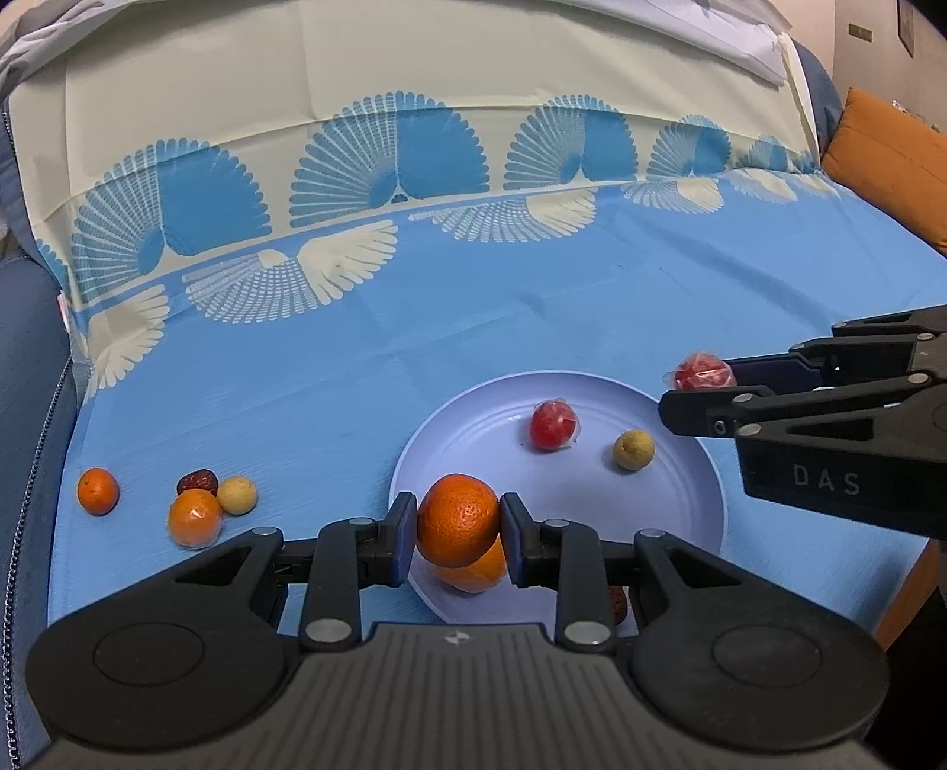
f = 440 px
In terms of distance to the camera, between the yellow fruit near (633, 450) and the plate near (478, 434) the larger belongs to the plate.
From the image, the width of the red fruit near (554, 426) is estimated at 0.033m.
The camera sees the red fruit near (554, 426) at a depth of 0.282m.
